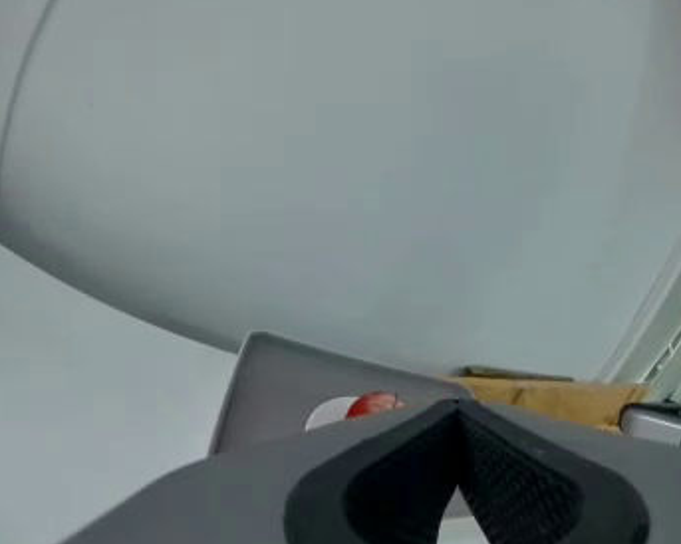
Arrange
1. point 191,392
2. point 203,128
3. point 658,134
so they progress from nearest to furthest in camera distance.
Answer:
point 191,392
point 203,128
point 658,134

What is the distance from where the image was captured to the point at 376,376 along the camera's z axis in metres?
0.472

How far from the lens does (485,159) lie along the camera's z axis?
498 mm

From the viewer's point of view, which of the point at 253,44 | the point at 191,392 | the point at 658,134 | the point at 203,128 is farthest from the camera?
the point at 658,134

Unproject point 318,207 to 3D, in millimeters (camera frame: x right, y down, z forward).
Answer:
(-38, -106, 507)

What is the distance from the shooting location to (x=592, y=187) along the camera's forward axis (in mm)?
551

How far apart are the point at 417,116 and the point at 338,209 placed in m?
0.207

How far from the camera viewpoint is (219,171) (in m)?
0.464

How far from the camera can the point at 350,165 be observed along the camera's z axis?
0.483m

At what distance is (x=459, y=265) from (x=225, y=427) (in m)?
0.503

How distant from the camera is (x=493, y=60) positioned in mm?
414

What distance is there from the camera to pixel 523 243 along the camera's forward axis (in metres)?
0.592

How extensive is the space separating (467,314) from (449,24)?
0.602 meters

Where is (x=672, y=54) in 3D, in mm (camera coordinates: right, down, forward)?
(875, -649, 377)

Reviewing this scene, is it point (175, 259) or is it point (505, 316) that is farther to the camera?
point (505, 316)

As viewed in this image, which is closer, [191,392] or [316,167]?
[191,392]

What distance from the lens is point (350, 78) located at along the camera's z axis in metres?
0.421

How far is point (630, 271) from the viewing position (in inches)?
28.19

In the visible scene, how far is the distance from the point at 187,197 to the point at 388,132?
0.334 meters

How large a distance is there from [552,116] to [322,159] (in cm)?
47.6

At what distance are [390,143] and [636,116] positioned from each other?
0.693 m

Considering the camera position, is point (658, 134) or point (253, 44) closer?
point (253, 44)

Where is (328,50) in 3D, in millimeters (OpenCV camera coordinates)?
(-38, -328, 401)
